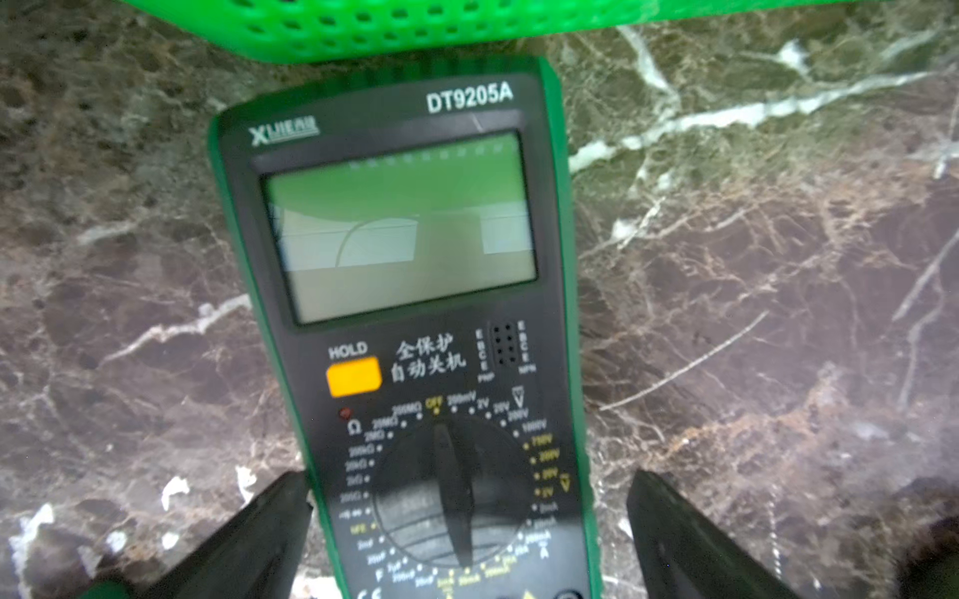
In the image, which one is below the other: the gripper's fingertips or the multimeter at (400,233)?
the gripper's fingertips
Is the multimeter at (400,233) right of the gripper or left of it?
left
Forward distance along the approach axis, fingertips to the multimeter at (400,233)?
1.8 centimeters
